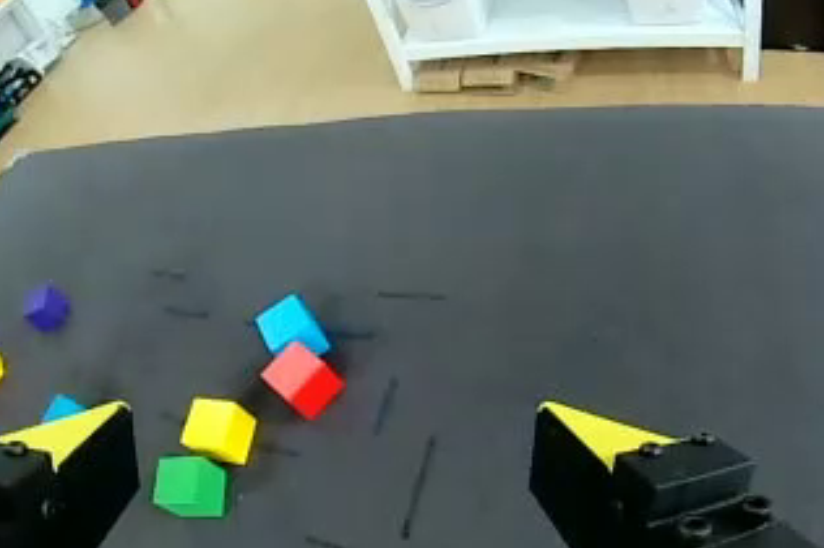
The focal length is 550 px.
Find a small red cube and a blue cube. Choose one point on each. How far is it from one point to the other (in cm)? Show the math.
Small red cube: pixel (298, 374), depth ≈ 30.2 cm
Blue cube: pixel (288, 322), depth ≈ 33.1 cm
Difference across the image ≈ 2.6 cm
Depth difference = 33.1 - 30.2 = 2.9 cm
Straight-line distance = √(difference across the image² + depth difference²) = √(2.6² + 2.9²) = 3.9 cm
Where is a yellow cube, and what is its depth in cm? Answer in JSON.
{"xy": [217, 431], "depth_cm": 29.5}
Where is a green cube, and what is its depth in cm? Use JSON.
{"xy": [189, 491], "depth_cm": 27.2}
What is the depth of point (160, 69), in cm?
286.7
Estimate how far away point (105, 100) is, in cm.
289.1
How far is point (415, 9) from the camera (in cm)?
155.8
